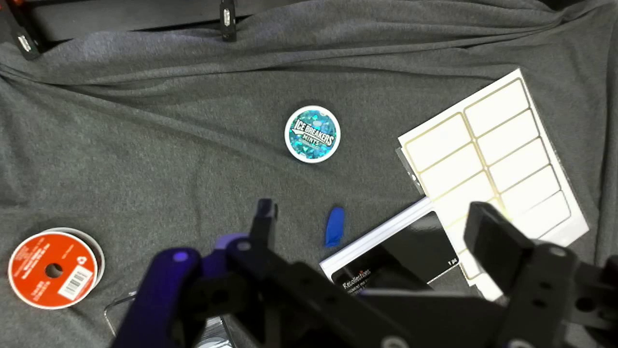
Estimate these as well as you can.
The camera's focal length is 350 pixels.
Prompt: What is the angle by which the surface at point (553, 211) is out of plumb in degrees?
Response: 89

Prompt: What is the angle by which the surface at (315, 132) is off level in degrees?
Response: 0

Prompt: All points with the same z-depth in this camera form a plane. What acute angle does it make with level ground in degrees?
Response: 13

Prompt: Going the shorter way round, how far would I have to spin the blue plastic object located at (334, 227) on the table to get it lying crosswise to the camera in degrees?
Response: 83

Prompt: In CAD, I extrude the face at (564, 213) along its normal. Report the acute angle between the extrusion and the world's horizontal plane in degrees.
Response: 90

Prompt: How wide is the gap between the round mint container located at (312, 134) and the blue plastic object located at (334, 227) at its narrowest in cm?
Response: 7.3

